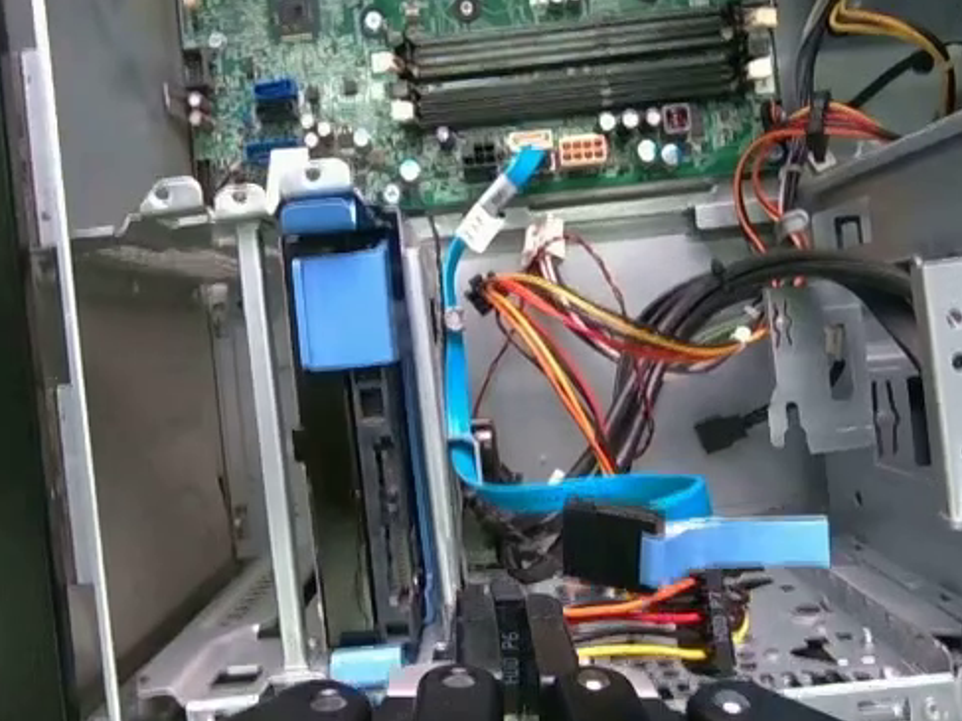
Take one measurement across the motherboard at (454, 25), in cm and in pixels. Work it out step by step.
Physical size: about 23.3 cm
Endpoints: (182, 25), (753, 25)
Size in the image = 753 - 182 = 571 px
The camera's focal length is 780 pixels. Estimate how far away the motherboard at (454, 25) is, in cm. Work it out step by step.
Distance from the camera = focal length * physical size / size in the image = 780 * 23.3 / 571 = 31.8 cm
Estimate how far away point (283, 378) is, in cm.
19.2
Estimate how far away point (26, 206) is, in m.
0.174
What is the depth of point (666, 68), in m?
0.316
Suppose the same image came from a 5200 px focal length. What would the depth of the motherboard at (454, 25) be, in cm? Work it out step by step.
Distance from the camera = focal length * physical size / size in the image = 5200 * 23.3 / 571 = 212.2 cm
